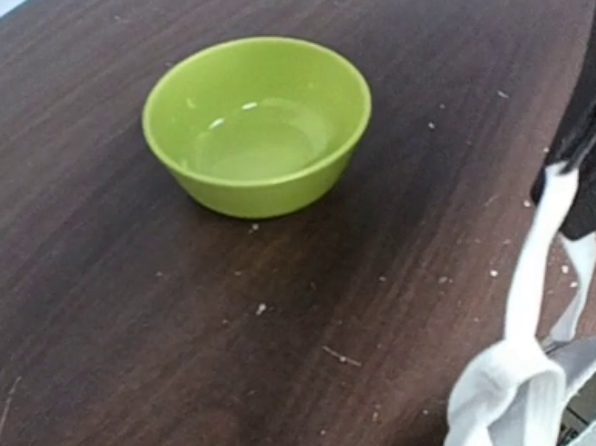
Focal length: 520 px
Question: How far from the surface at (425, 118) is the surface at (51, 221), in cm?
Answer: about 23.5cm

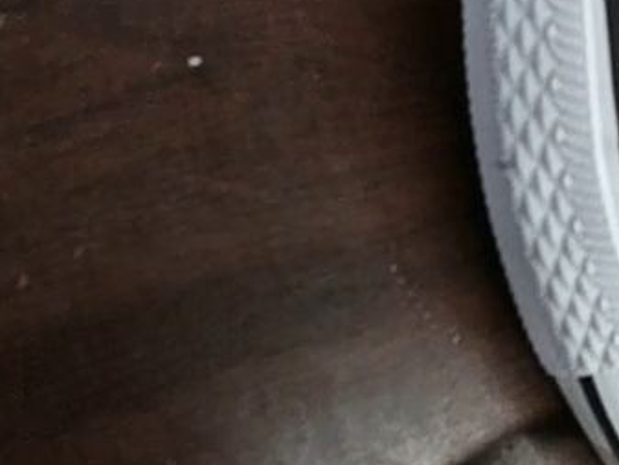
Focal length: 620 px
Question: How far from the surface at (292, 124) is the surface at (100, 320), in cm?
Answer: about 3.8cm

